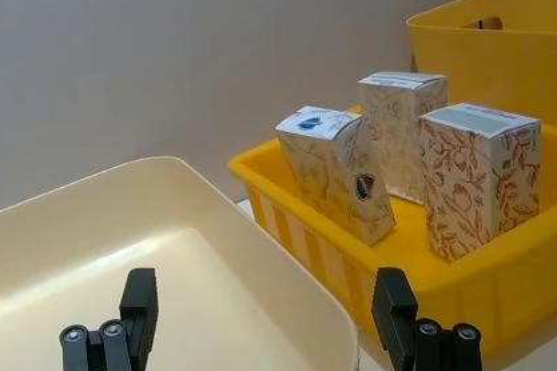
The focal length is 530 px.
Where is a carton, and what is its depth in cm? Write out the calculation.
Pixel: (480, 151)
Edges: (427, 184), (537, 176)
Apparent size = sqrt((537 - 427)**2 + (184 - 176)**2) = 110 px
True size ~ 6.4 cm
Depth = focal length * true size / apparent size = 530 * 6.4 / 110 = 30.8 cm
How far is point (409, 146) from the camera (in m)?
0.412
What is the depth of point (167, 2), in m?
0.447
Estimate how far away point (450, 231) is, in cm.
33.7
